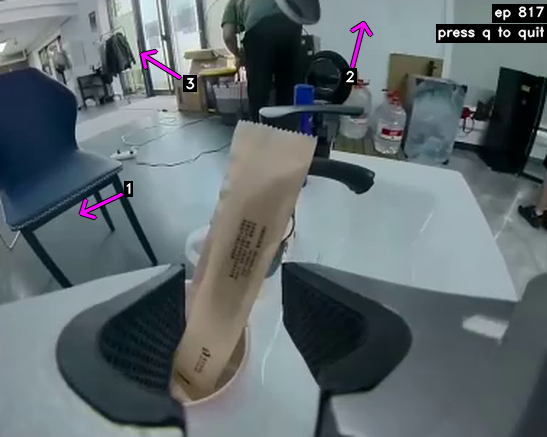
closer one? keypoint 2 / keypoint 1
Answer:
Keypoint 1.
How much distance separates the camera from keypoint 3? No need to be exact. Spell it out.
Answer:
Two hundred eighty-eight centimetres.
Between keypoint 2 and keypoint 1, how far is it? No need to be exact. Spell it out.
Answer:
Three hundred fourteen centimetres.
